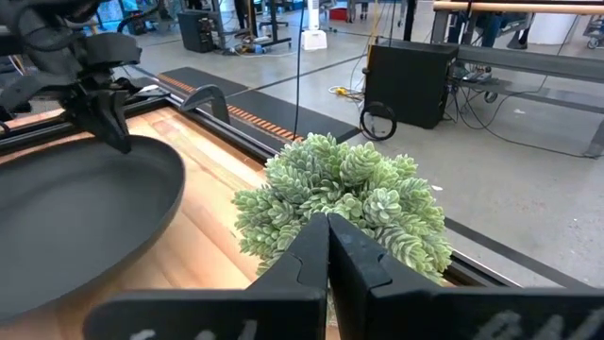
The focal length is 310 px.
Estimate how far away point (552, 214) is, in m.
1.56
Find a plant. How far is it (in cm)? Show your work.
Position in the image: (327, 178)
Edge pixels: (233, 201), (441, 211)
Apparent span = √((441 - 233)² + (211 - 201)²) = 208 px
Real span ≈ 14.6 cm
Distance from the camera = focal length · real span / apparent span = 310 · 14.6 / 208 = 21.8 cm
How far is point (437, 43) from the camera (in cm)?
220.4
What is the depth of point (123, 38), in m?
0.38
